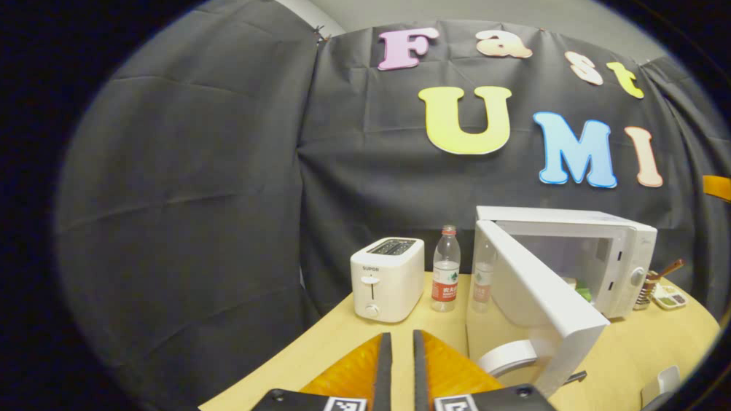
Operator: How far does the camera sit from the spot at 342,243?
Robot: 35.4 inches
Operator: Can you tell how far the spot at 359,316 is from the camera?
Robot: 20.3 inches
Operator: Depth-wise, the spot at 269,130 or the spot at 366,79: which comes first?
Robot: the spot at 269,130
